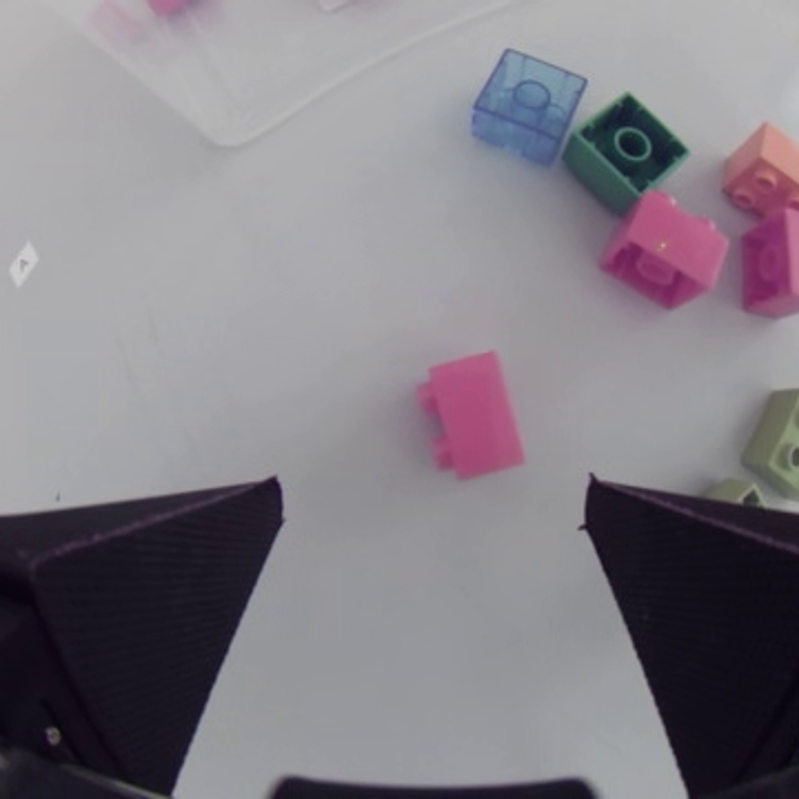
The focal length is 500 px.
**How wide does the red brick measure? [mm]**
20 millimeters

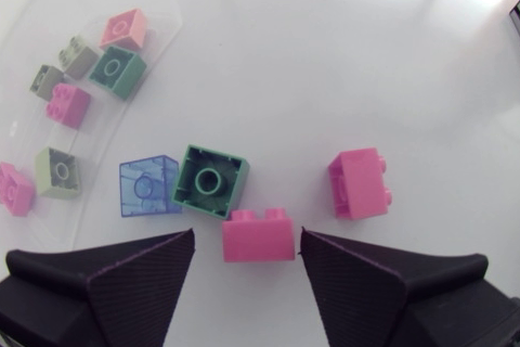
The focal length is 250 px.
**How wide does the pink brick @ (262,227) measure? [mm]**
19 millimeters

